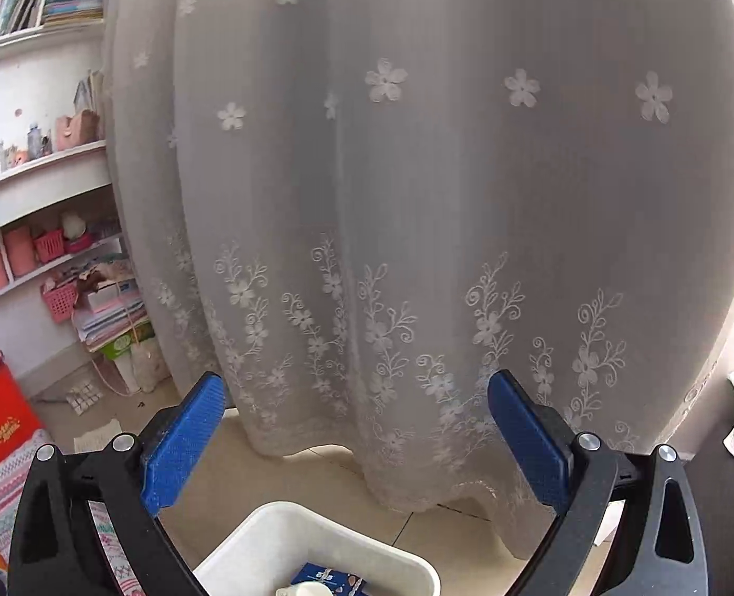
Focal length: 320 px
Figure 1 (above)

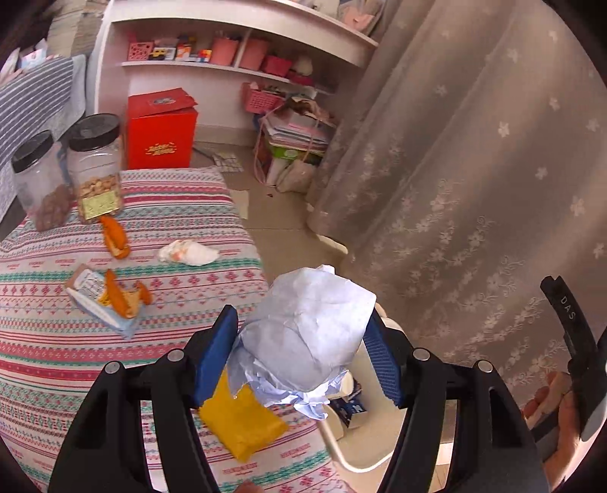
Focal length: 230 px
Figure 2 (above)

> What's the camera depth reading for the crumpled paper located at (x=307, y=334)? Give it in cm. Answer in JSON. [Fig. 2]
{"answer_cm": 8.6}
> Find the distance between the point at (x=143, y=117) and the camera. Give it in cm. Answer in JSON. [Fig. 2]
{"answer_cm": 54.1}
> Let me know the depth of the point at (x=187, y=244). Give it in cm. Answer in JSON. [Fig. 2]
{"answer_cm": 31.4}
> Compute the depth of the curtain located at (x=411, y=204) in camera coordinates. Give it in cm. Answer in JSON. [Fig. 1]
{"answer_cm": 26.7}
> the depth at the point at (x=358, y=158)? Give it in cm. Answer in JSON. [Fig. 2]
{"answer_cm": 64.8}
